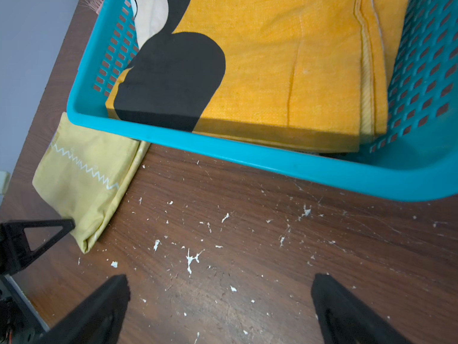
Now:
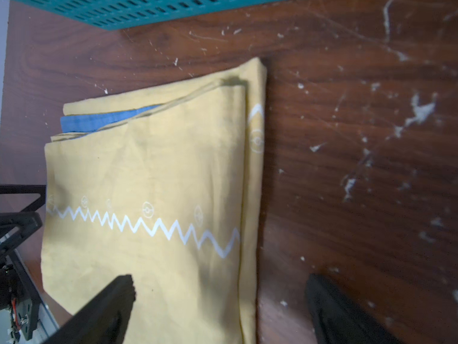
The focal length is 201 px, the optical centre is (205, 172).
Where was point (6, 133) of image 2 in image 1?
[24, 178]
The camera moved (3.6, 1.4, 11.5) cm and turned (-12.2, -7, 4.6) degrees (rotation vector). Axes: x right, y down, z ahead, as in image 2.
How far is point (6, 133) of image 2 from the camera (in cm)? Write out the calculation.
In image 1: (24, 178)
Lens distortion: small
Without the rotation = (24, 178) rotated by (12.2, 7, -4.6) degrees = (62, 149)
Disparity in x = 62 - 6 = 56 px
Pixels from centre = 62 - 205 = -143 px
Depth = (focal length * move right - pixels from centre * move ahead) / disparity = (201 * 3.6 - (-143) * 11.5) / 56 = (723.6 - (-1644.5)) / 56 = 2368.1 / 56 = 42.3 cm
